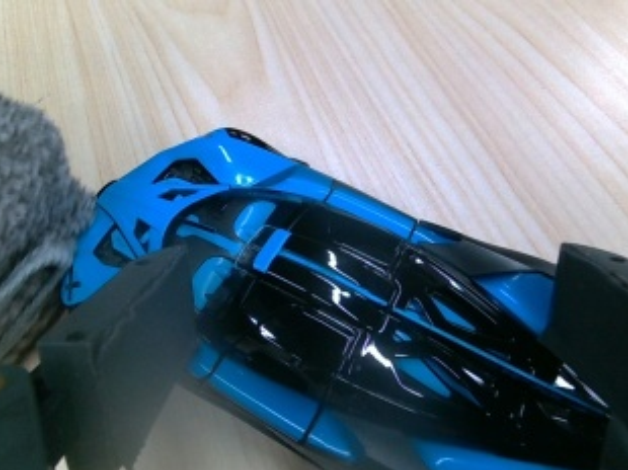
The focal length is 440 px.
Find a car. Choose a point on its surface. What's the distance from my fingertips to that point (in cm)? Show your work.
Where the fingertips would meet: at (366, 268), depth ≈ 11.2 cm
Car: at (369, 319), depth ≈ 9.3 cm
Ahead = object depth − fingertip depth = 9.3 − 11.2 = -1.9 cm
Right of the fingertips ≈ -0.1 cm
Down from the fingertips ≈ 1.0 cm
Total distance = √(ahead² + right² + down²) = √((-1.9)² + (-0.1)² + 1.0²) = 2.1 cm
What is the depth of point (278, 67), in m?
0.18
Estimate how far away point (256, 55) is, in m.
0.18
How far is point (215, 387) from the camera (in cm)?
9.0
